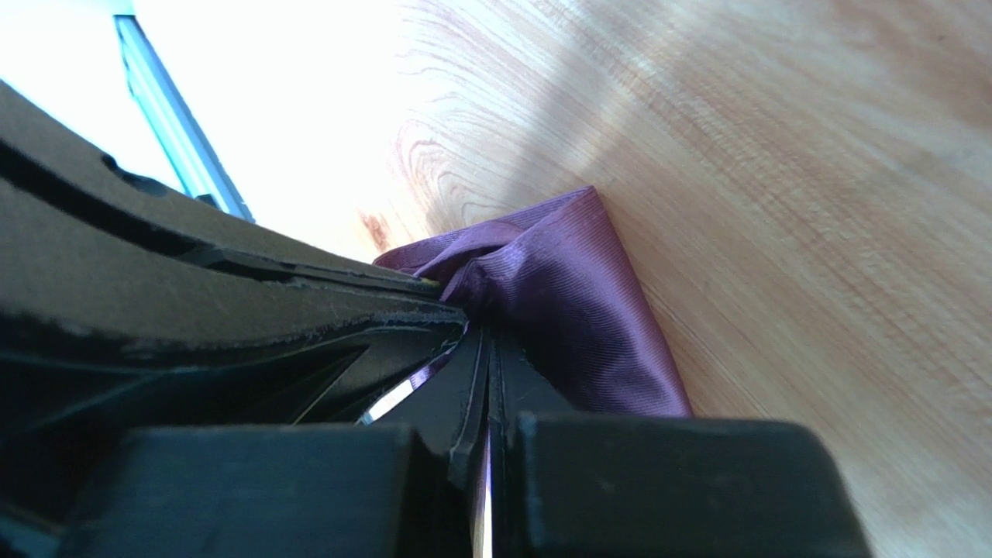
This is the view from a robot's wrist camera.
Operator: Is the gap between the fingertips and the purple napkin seen at (532, 268) smaller than 8.6 cm?
[A] Yes
[B] No
Robot: A
